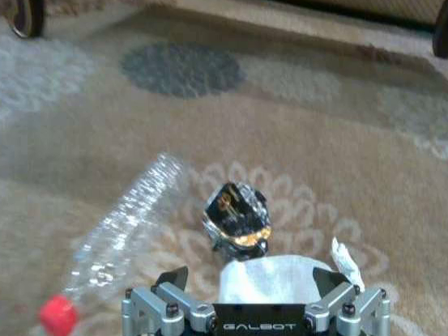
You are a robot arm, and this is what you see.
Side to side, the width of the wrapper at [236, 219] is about 0.094m.
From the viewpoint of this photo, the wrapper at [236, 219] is 0.357m away.
